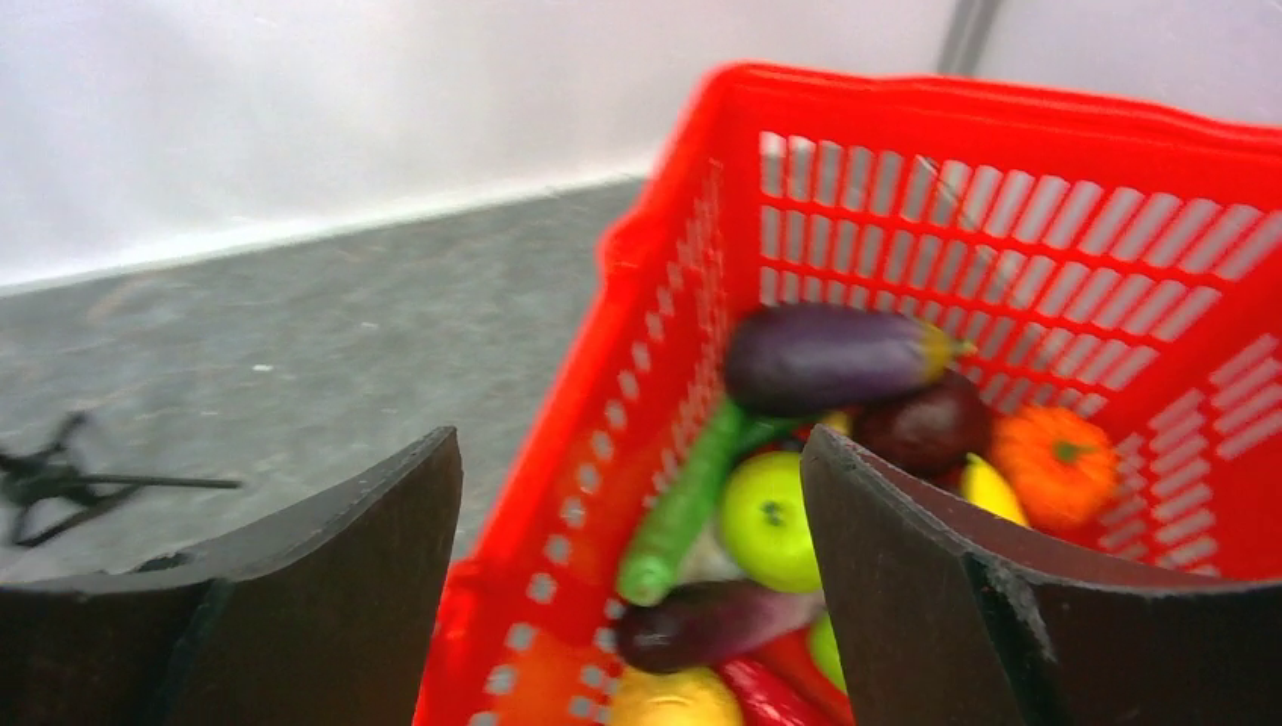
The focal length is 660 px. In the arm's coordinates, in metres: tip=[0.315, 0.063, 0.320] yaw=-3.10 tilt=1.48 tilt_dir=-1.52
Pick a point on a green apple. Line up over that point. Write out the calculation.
Green apple: at (768, 519)
Going straight down, the gripper lands at: (679, 634)
Error right in the image ≈ 0.048 m
Error up in the image ≈ 0.053 m
Image right, in the arm's axes = (cos(yaw), sin(yaw)) = (cos(-3.10), sin(-3.10)) = (-0.999, -0.042)
Image up, in the arm's axes = (-sin(yaw), cos(yaw)) = (0.042, -0.999)
Move = error right × image right + error up × image up = 0.048 × (-0.999, -0.042) + 0.053 × (0.042, -0.999) = (-0.046, -0.055) m
New position = tip + move = (0.315, 0.063) + (-0.046, -0.055) = (0.269, 0.008) m
Length of the move = √((-0.046)² + (-0.055)²) = 0.072 m
Lined up before the move (within 0.02 m)? 0.072 ≥ 0.02, so no
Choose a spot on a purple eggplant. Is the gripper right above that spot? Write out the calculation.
Purple eggplant: at (832, 356)
Going straight down, the gripper lands at: (679, 634)
Error right in the image ≈ 0.096 m
Error up in the image ≈ 0.153 m
Image right, in the arm's axes = (cos(yaw), sin(yaw)) = (cos(-3.10), sin(-3.10)) = (-0.999, -0.042)
Image up, in the arm's axes = (-sin(yaw), cos(yaw)) = (0.042, -0.999)
Move = error right × image right + error up × image up = 0.096 × (-0.999, -0.042) + 0.153 × (0.042, -0.999) = (-0.089, -0.157) m
New position = tip + move = (0.315, 0.063) + (-0.089, -0.157) = (0.226, -0.094) m
Length of the move = √((-0.089)² + (-0.157)²) = 0.180 m
Lined up (within 0.02 m)? 0.180 ≥ 0.02, so no
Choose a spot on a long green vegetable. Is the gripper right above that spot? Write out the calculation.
Long green vegetable: at (684, 507)
Going straight down, the gripper lands at: (679, 634)
Error right in the image ≈ 0.005 m
Error up in the image ≈ 0.062 m
Image right, in the arm's axes = (cos(yaw), sin(yaw)) = (cos(-3.10), sin(-3.10)) = (-0.999, -0.042)
Image up, in the arm's axes = (-sin(yaw), cos(yaw)) = (0.042, -0.999)
Move = error right × image right + error up × image up = 0.005 × (-0.999, -0.042) + 0.062 × (0.042, -0.999) = (-0.002, -0.062) m
New position = tip + move = (0.315, 0.063) + (-0.002, -0.062) = (0.313, 0.001) m
Length of the move = √((-0.002)² + (-0.062)²) = 0.062 m
Lined up (within 0.02 m)? 0.062 ≥ 0.02, so no
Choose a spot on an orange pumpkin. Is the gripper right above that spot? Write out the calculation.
Orange pumpkin: at (1059, 462)
Going straight down, the gripper lands at: (679, 634)
Error right in the image ≈ 0.231 m
Error up in the image ≈ 0.102 m
Image right, in the arm's axes = (cos(yaw), sin(yaw)) = (cos(-3.10), sin(-3.10)) = (-0.999, -0.042)
Image up, in the arm's axes = (-sin(yaw), cos(yaw)) = (0.042, -0.999)
Move = error right × image right + error up × image up = 0.231 × (-0.999, -0.042) + 0.102 × (0.042, -0.999) = (-0.226, -0.112) m
New position = tip + move = (0.315, 0.063) + (-0.226, -0.112) = (0.089, -0.049) m
Length of the move = √((-0.226)² + (-0.112)²) = 0.252 m
Lined up (within 0.02 m)? 0.252 ≥ 0.02, so no
